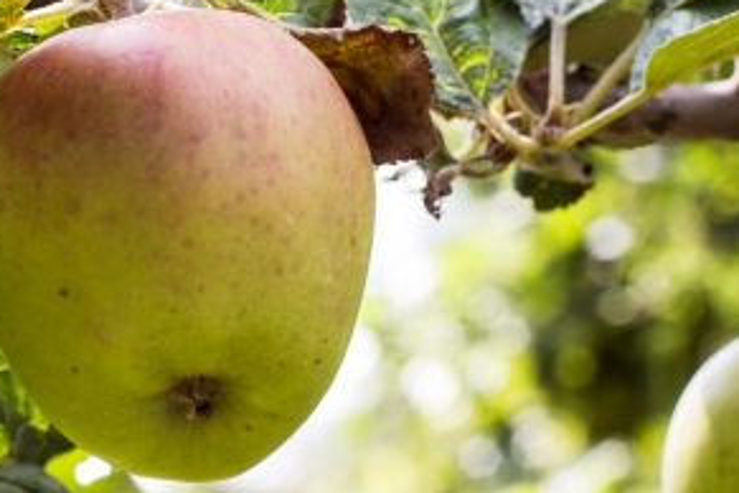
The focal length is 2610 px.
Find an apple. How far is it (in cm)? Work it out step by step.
Position in the image: (166, 235)
Opposite edges: (146, 16), (196, 479)
Size in the image = √((196 − 146)² + (479 − 16)²) = 466 px
Actual size ≈ 7.6 cm
Depth = focal length × actual size / size in the image = 2610 × 7.6 / 466 = 42.6 cm
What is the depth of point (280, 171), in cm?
42.5
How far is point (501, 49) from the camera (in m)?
0.528
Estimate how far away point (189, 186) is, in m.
0.420
